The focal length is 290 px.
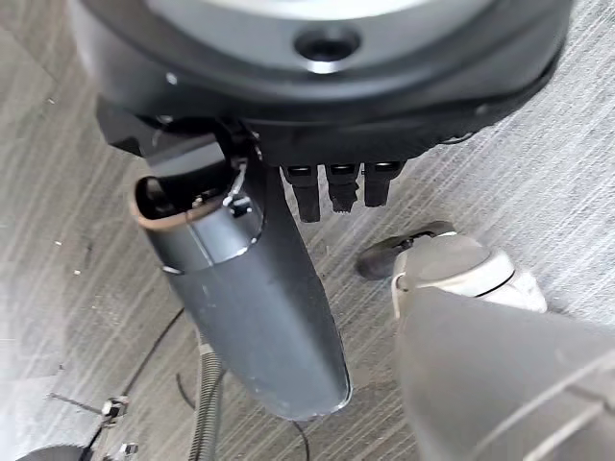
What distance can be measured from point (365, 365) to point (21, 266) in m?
1.161

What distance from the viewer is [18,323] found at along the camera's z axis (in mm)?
1048

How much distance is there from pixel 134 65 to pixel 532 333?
20.5 cm

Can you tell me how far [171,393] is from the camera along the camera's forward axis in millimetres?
839

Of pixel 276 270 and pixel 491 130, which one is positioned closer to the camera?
pixel 276 270

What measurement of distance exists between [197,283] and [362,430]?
73.8 cm

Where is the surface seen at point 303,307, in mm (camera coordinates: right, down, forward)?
(-1, 21, 91)

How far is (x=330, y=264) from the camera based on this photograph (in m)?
0.608

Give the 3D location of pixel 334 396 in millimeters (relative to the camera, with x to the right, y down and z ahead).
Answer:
(10, 56, 105)

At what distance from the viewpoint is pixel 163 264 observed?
0.075 m

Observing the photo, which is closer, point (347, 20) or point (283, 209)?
point (347, 20)

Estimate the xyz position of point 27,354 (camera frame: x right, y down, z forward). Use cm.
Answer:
(-103.4, 42.4, 106.4)

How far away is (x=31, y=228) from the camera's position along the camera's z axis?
926mm

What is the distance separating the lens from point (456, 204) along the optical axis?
0.527 m

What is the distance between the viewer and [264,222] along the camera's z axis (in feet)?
0.246

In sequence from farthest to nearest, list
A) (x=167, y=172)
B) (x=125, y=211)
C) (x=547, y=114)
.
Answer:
1. (x=125, y=211)
2. (x=547, y=114)
3. (x=167, y=172)

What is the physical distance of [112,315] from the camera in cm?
86.3

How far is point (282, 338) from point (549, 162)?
58.9 cm

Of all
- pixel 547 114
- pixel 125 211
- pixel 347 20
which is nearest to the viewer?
pixel 347 20

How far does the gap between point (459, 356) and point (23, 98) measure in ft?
4.077

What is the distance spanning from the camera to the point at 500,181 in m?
0.504

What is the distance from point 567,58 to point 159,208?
649mm

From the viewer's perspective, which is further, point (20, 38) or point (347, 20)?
point (20, 38)
